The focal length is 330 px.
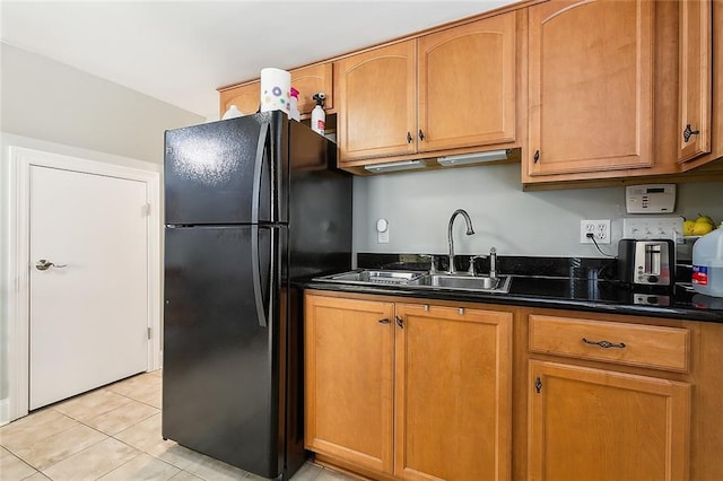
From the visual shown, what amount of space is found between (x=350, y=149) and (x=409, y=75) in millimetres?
497

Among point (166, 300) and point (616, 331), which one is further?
point (166, 300)

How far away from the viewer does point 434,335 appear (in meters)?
1.36

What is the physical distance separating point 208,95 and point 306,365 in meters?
2.28

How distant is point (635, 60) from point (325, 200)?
1533 mm

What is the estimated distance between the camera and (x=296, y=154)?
1637 mm

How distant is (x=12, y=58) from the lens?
205 cm

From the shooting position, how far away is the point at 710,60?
3.57 ft

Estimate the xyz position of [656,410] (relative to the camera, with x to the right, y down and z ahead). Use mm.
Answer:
(955, 549, 1062)

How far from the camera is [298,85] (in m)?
2.06

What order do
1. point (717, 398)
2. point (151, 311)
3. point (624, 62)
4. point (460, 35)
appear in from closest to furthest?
point (717, 398) < point (624, 62) < point (460, 35) < point (151, 311)

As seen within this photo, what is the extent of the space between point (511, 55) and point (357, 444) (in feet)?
6.37

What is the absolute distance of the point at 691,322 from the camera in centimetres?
102

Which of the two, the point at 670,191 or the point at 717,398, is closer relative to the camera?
the point at 717,398

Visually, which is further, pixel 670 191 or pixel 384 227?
pixel 384 227

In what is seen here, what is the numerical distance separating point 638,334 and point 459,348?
1.90ft

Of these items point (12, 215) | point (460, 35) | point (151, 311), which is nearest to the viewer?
point (460, 35)

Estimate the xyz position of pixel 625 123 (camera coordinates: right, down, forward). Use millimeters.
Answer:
(1091, -484, 1359)

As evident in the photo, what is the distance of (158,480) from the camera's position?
5.15ft

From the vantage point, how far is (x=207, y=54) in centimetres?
200

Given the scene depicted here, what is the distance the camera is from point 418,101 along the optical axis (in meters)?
1.72

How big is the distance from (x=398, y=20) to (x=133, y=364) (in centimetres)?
316

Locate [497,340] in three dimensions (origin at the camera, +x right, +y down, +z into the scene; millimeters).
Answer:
(518, 380, 1249)
